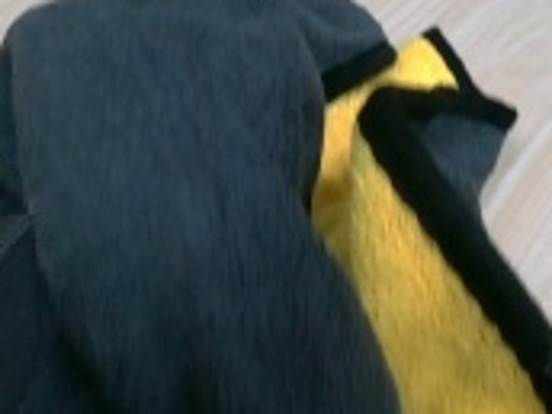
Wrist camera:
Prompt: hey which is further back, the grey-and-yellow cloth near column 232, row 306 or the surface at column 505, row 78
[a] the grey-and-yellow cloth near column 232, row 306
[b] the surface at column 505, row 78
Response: [b]

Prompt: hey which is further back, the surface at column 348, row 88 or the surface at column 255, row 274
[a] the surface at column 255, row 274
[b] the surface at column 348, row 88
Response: [b]

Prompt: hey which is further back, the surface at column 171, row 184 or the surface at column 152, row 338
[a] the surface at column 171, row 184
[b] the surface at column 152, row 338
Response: [a]

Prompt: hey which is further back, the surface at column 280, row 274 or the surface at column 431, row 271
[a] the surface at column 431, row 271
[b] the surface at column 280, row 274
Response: [a]

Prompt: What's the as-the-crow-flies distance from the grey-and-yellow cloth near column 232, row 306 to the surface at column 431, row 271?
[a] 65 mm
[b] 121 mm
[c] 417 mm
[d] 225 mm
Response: [a]

